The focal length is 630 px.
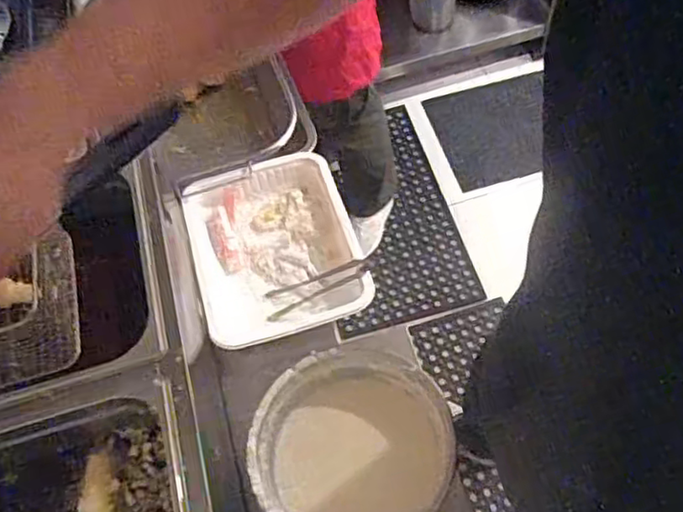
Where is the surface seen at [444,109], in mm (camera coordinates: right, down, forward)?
(369, -523, 2233)

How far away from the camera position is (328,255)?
0.856 m

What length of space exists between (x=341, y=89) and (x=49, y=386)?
919 mm

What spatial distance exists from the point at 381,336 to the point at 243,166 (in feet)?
1.050

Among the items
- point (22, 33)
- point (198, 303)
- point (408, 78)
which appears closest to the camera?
point (198, 303)

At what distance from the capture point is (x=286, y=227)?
88.7 centimetres

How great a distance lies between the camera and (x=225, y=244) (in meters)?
0.861

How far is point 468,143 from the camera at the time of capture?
2.248 m

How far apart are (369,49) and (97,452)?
90.7 centimetres

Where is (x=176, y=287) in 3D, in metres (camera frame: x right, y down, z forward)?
(-0.190, 0.036, 0.747)

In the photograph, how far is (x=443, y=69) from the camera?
219.0cm

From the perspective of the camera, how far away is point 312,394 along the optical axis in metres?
0.688

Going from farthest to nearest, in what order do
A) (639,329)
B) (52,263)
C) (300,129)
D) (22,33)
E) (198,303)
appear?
(22,33), (300,129), (198,303), (52,263), (639,329)

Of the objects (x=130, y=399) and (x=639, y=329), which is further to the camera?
(x=130, y=399)

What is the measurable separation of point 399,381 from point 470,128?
1733mm

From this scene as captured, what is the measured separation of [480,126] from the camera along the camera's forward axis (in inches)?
88.63

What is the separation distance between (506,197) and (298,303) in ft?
4.348

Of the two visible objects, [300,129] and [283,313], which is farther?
[300,129]

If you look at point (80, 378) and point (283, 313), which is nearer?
point (80, 378)

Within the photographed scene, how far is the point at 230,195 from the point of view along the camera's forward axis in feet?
2.918

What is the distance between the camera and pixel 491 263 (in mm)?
1924

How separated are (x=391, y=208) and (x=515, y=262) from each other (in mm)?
420

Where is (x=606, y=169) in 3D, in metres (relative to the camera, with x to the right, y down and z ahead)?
(0.172, -0.056, 0.398)
